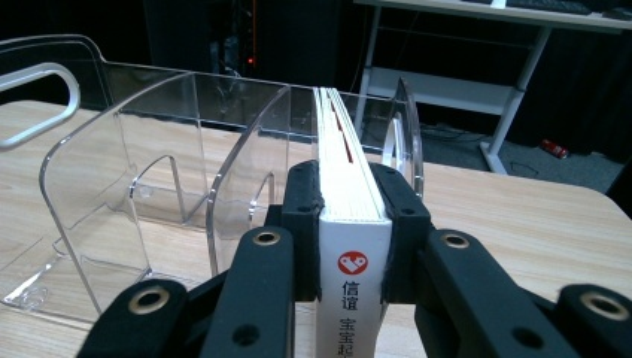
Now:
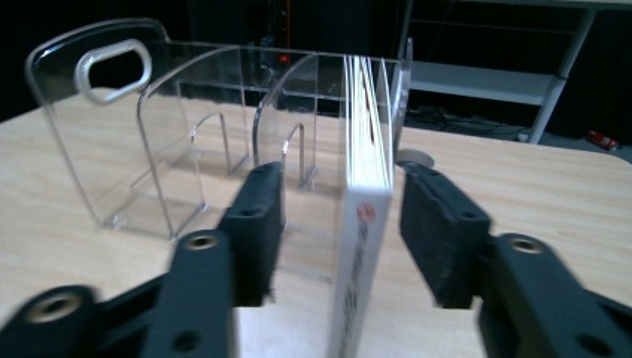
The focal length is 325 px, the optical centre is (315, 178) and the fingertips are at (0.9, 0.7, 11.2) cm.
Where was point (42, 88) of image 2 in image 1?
out of view
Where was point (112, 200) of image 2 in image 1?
[28, 265]
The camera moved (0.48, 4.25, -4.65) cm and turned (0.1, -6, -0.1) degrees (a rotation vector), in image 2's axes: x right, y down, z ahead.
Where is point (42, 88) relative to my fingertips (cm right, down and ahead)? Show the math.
Match in image 1: out of view, so can't triangulate
Estimated depth ~ 21.5 cm
Right of the camera ~ -18.3 cm
Down from the camera ~ -6.0 cm
Offset = (right, down, depth) - fingertips = (-18.3, -6.0, 21.5) - (0.9, 0.7, 11.2) = (-19.2, -6.7, 10.3) cm
If I closed now, would that point be between the fingertips? no
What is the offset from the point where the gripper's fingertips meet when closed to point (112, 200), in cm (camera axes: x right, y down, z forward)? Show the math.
Match in image 1: (28, 265)
Lens distortion: small
With the camera's turn undone = (28, 265) rotated by (-0.1, 6, 0.1) degrees = (83, 258)
Disparity in y = 258 - 200 = 58 px
Pixels from centre = 258 - 178 = 80 px
Depth = (focal length * move down - pixels from centre * move ahead) / disparity = (325 * 4.25 - 80 * (-4.65)) / 58 = (1381.25 - (-372)) / 58 = 1753.25 / 58 = 30.2 cm
Right of the camera = (x - centre x) * depth / focal length = (112 - 315) * 30.2 / 325 = -18.9 cm
Down from the camera = (y - centre y) * depth / focal length = (200 - 178) * 30.2 / 325 = 2.0 cm
Offset = (right, down, depth) - fingertips = (-18.9, 2.0, 30.2) - (0.9, 0.7, 11.2) = (-19.8, 1.3, 19.0) cm
If I closed now, would that point be between the fingertips? no
